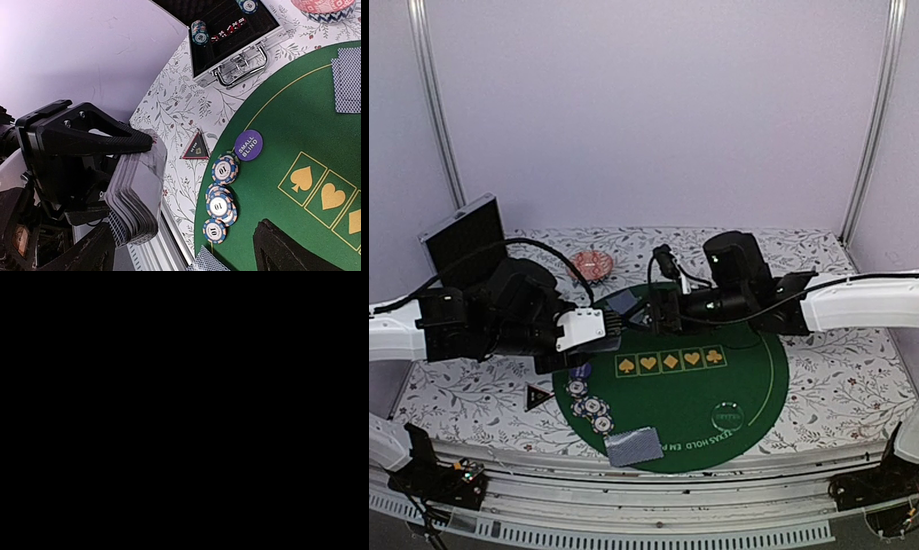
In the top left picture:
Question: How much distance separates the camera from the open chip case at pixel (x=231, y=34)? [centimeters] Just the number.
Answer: 36.3

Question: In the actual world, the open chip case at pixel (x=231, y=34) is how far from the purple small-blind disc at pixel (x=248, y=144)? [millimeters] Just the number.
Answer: 248

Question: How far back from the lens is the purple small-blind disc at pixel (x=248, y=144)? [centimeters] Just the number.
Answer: 26.8

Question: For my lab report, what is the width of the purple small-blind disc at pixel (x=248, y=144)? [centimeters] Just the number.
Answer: 4.6

